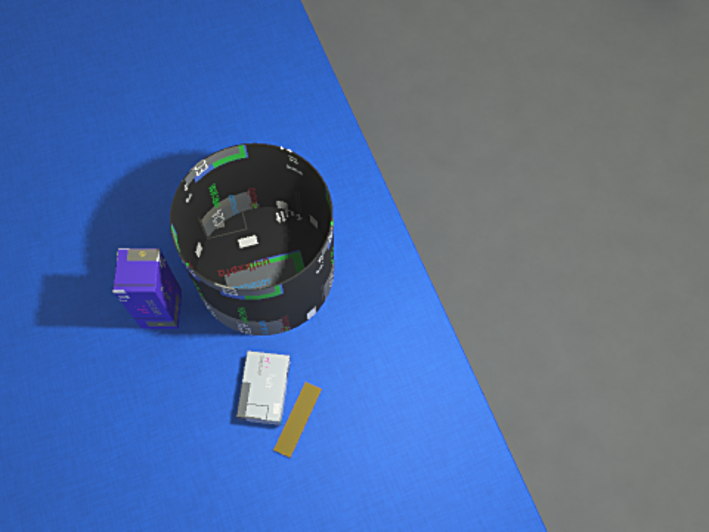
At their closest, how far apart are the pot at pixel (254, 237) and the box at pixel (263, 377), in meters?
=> 0.027 m
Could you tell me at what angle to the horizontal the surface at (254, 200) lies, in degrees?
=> 89 deg
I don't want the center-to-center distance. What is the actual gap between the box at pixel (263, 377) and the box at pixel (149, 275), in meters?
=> 0.096 m
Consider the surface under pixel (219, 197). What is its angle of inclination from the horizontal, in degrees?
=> 90 deg
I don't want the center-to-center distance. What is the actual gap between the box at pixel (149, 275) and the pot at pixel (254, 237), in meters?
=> 0.019 m
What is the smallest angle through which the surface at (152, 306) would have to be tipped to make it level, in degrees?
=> 90 deg
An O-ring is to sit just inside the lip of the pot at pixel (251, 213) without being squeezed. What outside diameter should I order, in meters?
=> 0.175 m
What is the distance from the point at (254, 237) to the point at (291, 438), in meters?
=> 0.262 m
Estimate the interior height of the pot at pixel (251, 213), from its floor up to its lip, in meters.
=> 0.155 m
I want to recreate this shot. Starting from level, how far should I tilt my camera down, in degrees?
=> 68 deg
